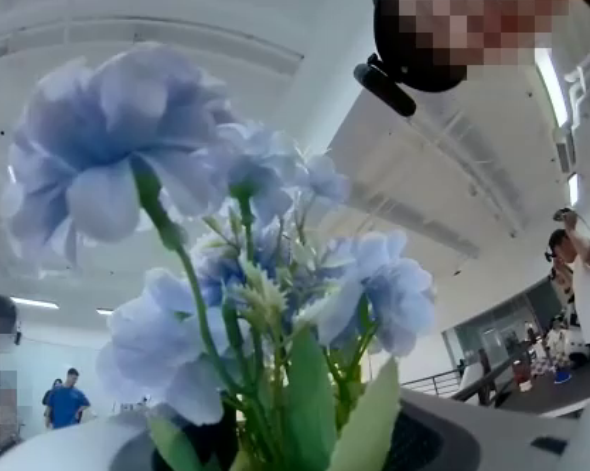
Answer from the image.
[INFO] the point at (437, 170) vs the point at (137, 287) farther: point at (137, 287)
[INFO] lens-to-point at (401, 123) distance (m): 2.2
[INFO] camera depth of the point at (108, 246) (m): 3.1
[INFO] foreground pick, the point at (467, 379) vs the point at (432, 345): point at (467, 379)
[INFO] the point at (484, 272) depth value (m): 4.7
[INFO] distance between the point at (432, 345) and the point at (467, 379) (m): 2.0
